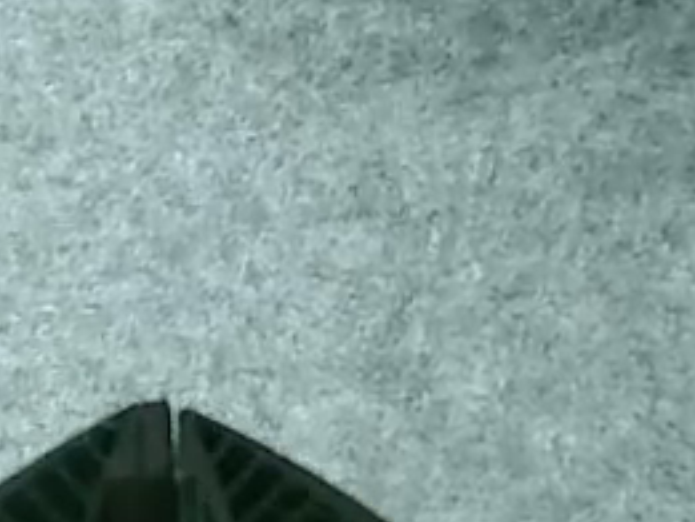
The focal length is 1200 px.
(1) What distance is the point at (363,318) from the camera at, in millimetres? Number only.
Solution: 228
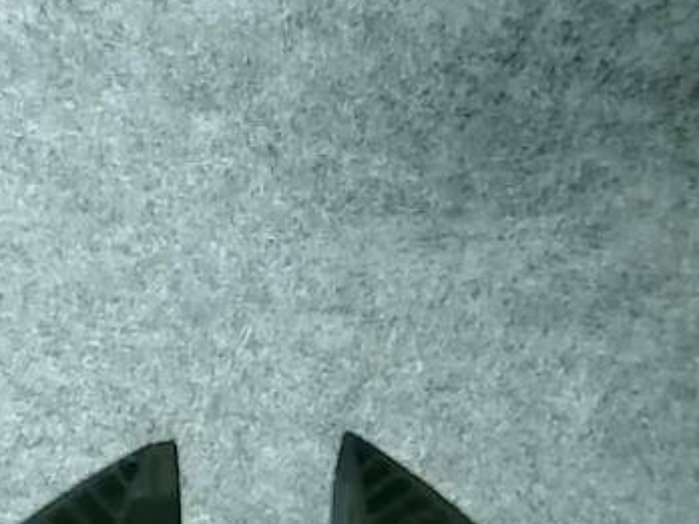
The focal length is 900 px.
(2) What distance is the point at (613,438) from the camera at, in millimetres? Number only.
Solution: 234
